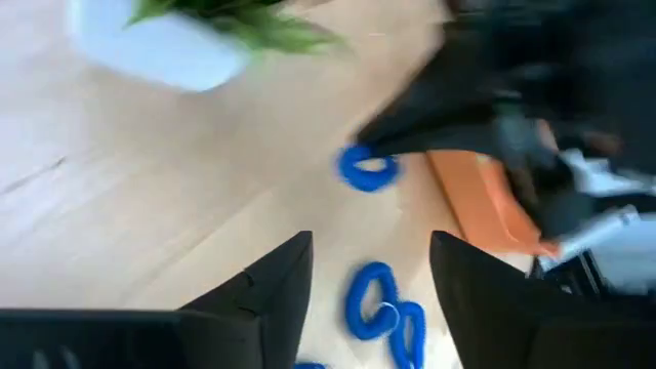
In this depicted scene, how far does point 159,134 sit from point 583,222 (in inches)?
9.27

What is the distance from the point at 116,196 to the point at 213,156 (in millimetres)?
54

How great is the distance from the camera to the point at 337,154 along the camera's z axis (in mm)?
257

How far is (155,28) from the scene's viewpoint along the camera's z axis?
0.129 m

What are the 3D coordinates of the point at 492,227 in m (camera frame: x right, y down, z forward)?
(0.156, 0.037, 0.319)

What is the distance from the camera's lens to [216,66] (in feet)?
0.514

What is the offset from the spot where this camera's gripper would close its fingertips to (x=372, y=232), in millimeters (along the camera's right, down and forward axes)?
(24, 16, 157)

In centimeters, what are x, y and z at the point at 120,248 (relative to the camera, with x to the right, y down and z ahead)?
(-9.7, 2.8, 15.1)

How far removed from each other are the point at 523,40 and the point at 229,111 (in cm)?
15.8

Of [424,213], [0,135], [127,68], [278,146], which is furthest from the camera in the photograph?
[424,213]

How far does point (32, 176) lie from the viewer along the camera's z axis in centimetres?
13.6

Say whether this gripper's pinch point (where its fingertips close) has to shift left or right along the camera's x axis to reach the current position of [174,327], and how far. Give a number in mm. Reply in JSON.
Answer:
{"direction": "left", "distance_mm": 29}

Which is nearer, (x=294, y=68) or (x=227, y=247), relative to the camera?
(x=227, y=247)

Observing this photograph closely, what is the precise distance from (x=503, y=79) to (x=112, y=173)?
7.34 inches

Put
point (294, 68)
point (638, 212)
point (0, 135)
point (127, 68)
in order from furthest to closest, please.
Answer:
point (638, 212)
point (294, 68)
point (127, 68)
point (0, 135)

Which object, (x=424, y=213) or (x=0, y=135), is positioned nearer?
(x=0, y=135)

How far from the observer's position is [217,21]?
121 mm

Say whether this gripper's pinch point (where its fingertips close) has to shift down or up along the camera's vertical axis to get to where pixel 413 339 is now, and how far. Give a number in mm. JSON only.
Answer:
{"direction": "down", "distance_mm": 102}

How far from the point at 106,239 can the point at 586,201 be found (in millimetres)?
242

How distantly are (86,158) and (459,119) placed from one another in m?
0.180

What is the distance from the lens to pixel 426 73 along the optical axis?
0.173m

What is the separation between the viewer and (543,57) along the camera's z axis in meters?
0.143

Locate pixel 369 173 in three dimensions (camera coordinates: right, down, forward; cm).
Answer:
(2.0, -0.8, 17.1)

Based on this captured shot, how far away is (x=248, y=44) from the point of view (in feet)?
0.441

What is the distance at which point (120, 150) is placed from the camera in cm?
15.9

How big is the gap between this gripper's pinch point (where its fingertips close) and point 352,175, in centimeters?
6.2
